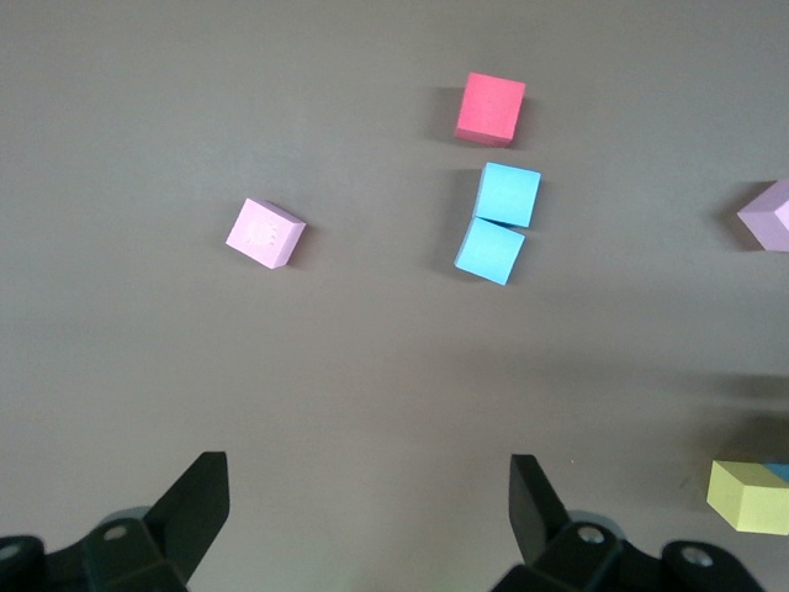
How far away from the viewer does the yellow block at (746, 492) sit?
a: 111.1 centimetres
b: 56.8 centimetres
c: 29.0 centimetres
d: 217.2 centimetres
b: 56.8 centimetres
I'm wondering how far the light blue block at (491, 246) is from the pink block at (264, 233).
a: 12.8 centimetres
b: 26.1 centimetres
b: 26.1 centimetres
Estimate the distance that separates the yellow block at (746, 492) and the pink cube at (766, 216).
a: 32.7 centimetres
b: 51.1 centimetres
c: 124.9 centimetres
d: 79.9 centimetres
a: 32.7 centimetres
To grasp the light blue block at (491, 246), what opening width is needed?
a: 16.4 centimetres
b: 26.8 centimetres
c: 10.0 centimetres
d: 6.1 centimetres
d: 6.1 centimetres
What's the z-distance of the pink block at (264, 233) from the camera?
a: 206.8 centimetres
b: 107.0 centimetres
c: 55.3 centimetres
c: 55.3 centimetres
